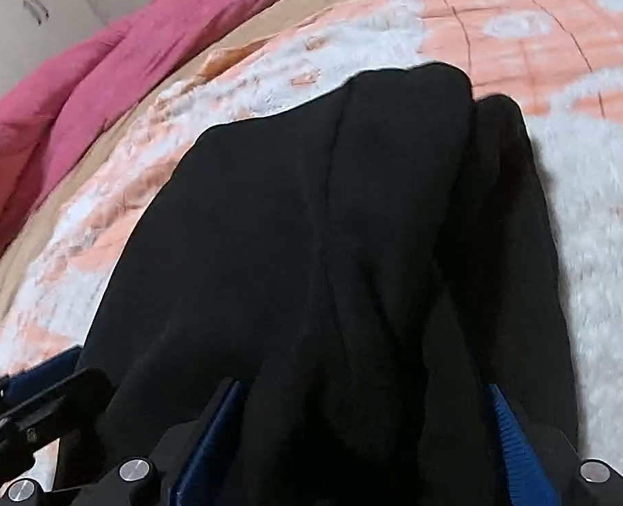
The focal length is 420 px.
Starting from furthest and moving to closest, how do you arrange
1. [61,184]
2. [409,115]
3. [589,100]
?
1. [61,184]
2. [589,100]
3. [409,115]

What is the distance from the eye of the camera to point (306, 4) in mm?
628

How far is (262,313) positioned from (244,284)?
0.057 feet

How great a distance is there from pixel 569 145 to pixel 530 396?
13.6 cm

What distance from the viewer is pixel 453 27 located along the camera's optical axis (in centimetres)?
31.4

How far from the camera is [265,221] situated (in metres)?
0.163

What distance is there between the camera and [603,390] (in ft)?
0.348

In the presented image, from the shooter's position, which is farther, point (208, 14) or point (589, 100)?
point (208, 14)

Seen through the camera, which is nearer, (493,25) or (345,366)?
(345,366)

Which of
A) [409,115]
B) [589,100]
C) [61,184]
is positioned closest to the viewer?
[409,115]

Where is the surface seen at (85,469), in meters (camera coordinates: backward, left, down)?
(-0.140, 0.098, 0.087)

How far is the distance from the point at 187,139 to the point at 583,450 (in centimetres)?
44.2

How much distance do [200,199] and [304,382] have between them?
128mm

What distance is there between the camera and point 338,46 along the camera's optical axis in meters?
0.384

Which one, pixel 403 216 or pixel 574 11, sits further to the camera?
pixel 574 11

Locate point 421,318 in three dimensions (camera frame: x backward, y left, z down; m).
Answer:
(-0.111, -0.030, 0.018)

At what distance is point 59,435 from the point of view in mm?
132

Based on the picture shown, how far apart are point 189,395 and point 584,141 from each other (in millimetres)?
211

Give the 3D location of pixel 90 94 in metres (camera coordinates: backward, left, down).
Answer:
(-0.822, 0.516, -0.366)

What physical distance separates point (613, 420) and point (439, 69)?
155mm

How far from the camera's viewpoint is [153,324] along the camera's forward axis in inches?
6.83

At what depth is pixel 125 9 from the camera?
7.445 ft

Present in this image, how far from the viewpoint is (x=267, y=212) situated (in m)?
0.166
